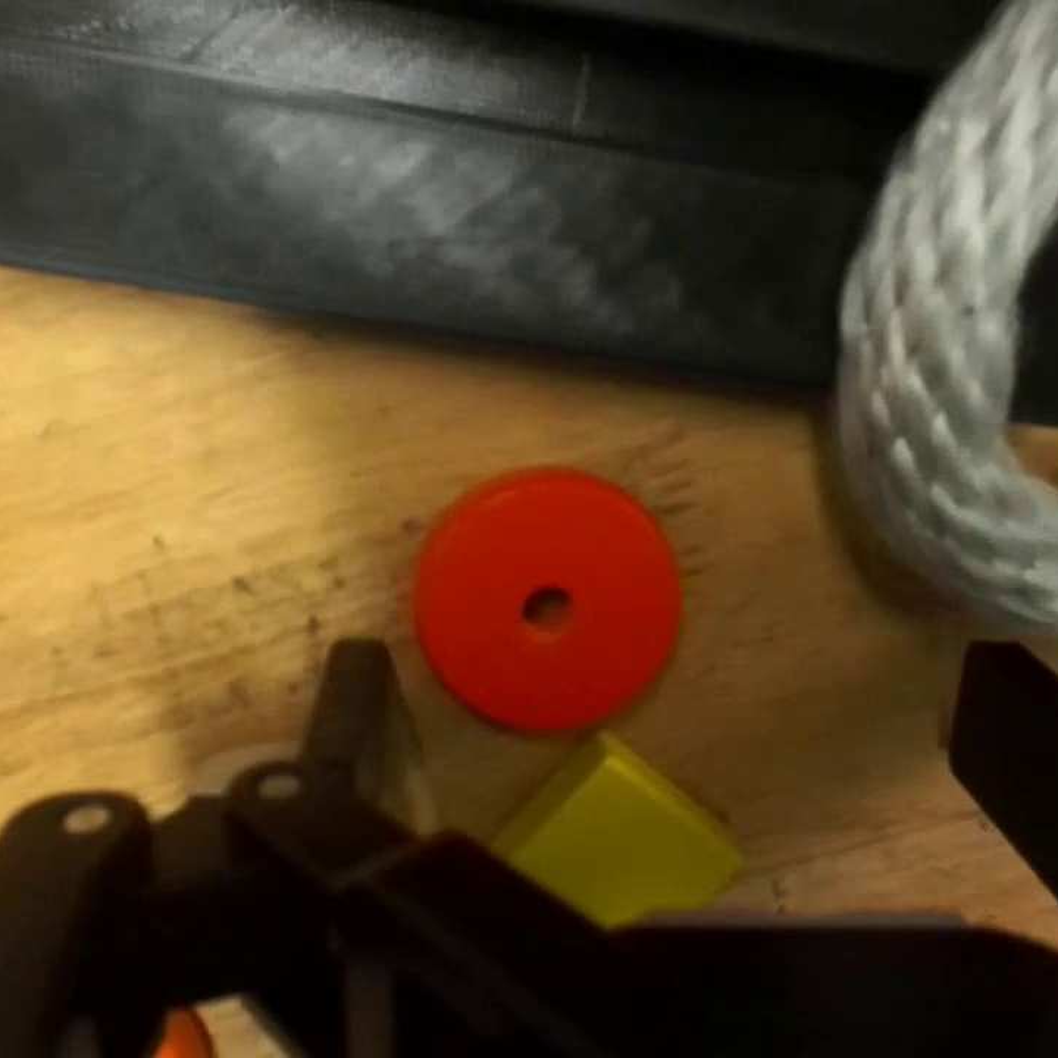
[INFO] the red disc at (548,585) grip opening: 3.6 centimetres.
